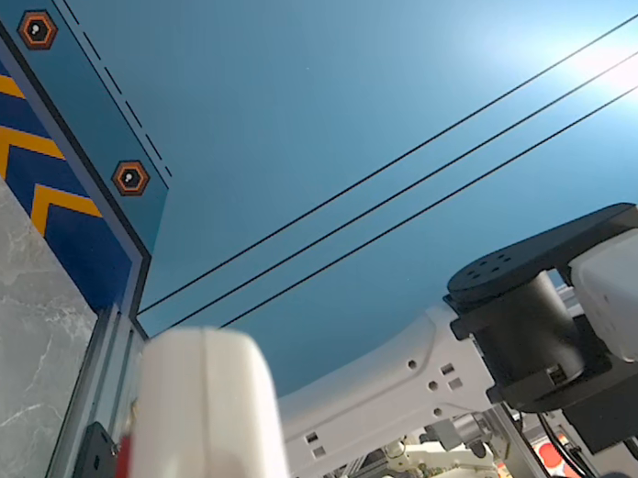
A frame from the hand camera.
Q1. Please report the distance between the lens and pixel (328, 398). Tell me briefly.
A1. The image puts pixel (328, 398) at a depth of 46.4 centimetres.

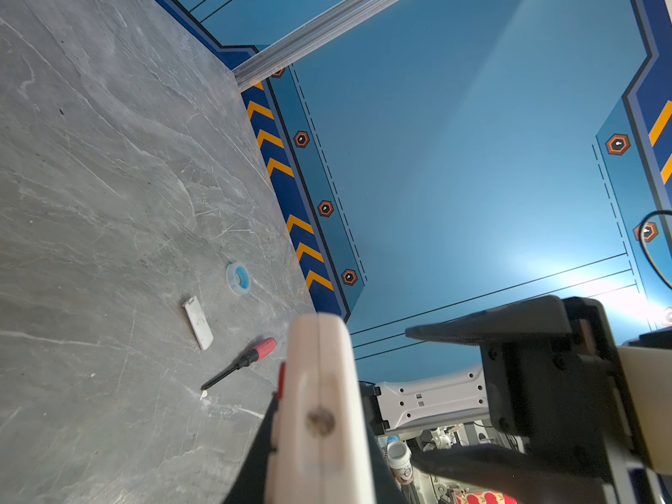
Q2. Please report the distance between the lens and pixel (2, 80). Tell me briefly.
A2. The image puts pixel (2, 80) at a depth of 20.8 centimetres.

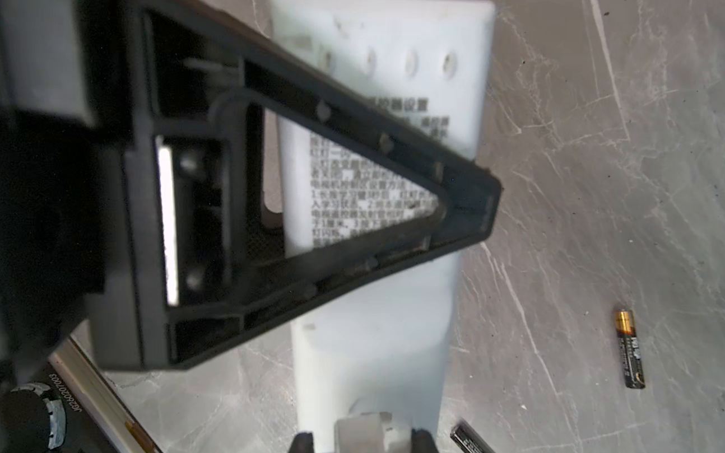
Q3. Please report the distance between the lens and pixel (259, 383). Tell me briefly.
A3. The image puts pixel (259, 383) at a depth of 28.9 centimetres.

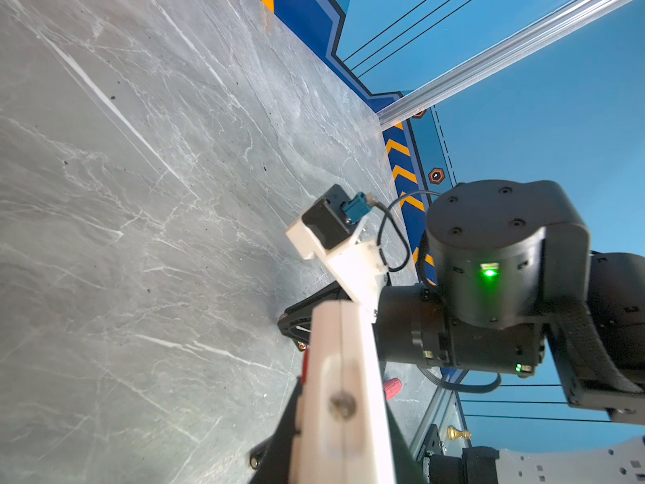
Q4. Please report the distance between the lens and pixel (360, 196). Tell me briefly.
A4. The image puts pixel (360, 196) at a depth of 18.6 centimetres.

